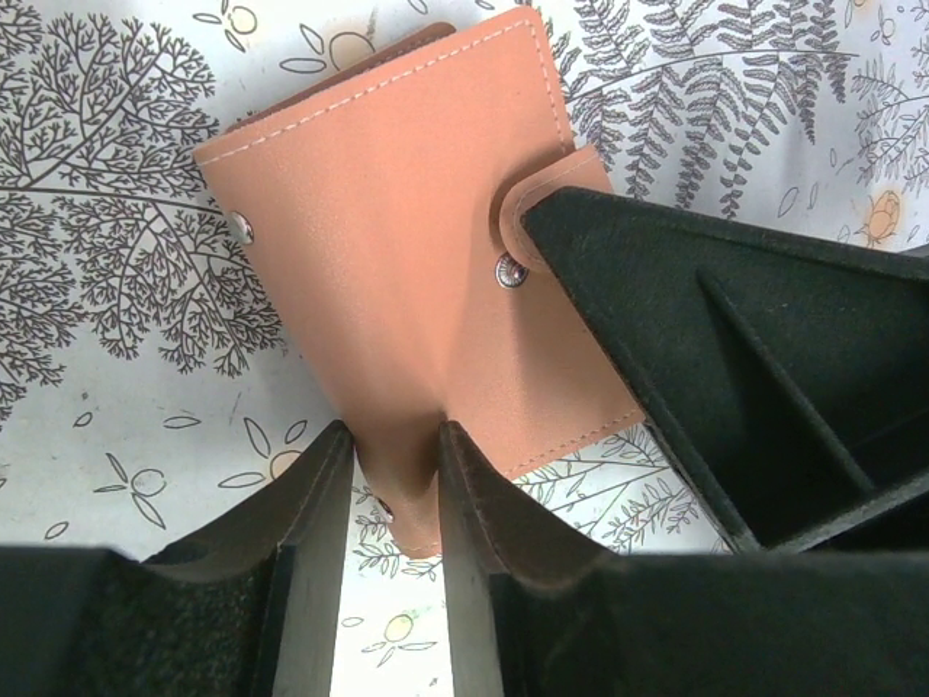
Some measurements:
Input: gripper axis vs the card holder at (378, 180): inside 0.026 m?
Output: No.
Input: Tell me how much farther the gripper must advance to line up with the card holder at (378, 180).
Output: 0.024 m.
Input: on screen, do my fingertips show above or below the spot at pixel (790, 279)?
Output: Below.
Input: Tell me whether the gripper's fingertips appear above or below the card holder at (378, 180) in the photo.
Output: Below.
